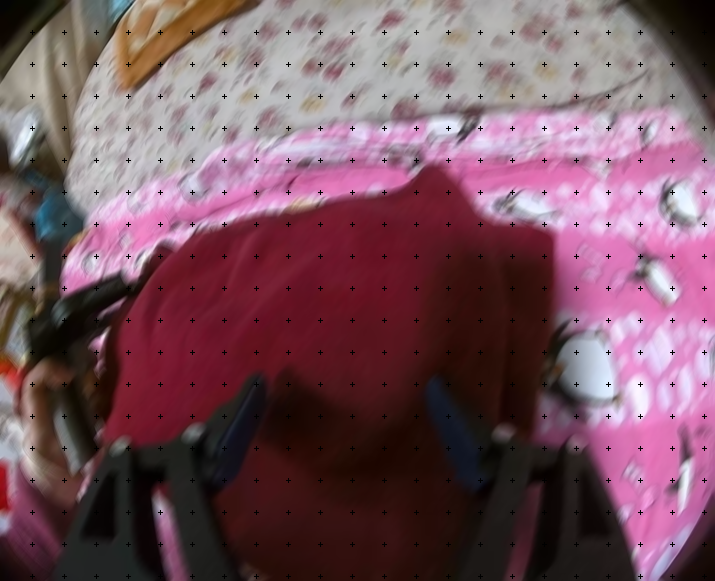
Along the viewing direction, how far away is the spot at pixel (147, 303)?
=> 7.2 inches
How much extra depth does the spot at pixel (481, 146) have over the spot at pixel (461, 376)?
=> 3.5 inches
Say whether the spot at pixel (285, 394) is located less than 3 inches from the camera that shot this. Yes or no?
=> no
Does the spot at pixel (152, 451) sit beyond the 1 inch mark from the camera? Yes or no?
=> yes
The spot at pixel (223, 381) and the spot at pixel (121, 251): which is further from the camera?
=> the spot at pixel (121, 251)
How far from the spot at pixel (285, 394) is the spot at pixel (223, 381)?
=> 1.6 inches
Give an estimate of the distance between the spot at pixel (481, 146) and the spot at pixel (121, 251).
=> 24.7 inches
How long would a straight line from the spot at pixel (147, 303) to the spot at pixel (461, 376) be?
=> 9.0 inches
